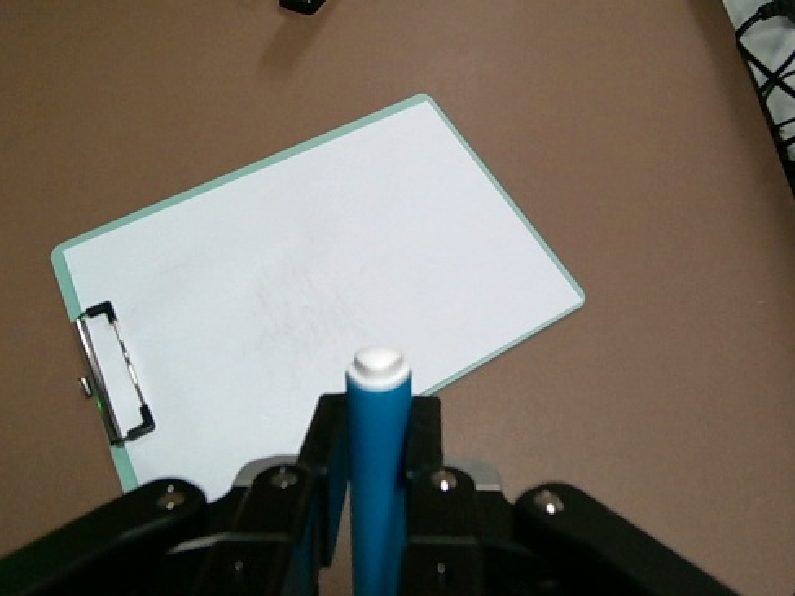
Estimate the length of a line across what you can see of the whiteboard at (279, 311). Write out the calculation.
Real size ≈ 28.1 cm
Edge pixels: (138, 371), (518, 211)
Size in the image = √((518 − 138)² + (371 − 211)²) = 412 px
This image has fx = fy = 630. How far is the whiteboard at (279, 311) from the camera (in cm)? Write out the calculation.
Depth = focal length × real size / size in the image = 630 × 28.1 / 412 = 43.0 cm
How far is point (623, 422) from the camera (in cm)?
39.1
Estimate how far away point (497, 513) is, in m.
0.116
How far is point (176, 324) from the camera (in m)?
0.413
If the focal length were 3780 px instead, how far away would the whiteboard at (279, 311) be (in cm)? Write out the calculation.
Depth = focal length × real size / size in the image = 3780 × 28.1 / 412 = 257.8 cm
